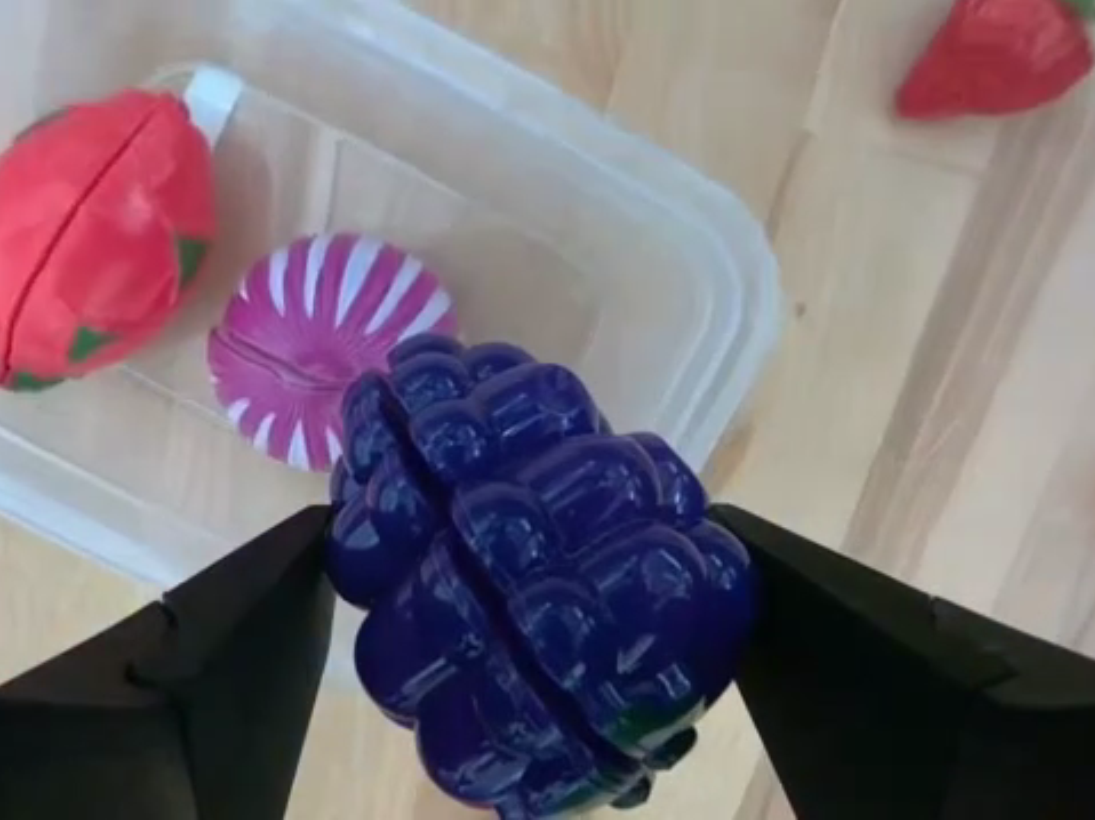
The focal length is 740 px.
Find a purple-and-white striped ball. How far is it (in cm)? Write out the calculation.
Position in the image: (339, 295)
Opposite edges: (238, 425), (399, 250)
Apparent size = √((399 - 238)² + (425 - 250)²) = 238 px
Real size ≈ 5.3 cm
Distance = focal length · real size / apparent size = 740 · 5.3 / 238 = 16.5 cm
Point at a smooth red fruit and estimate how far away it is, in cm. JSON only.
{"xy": [1009, 55], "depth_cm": 15.5}
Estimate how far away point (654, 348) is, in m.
0.193
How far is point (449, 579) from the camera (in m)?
0.084
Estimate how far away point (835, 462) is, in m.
0.197
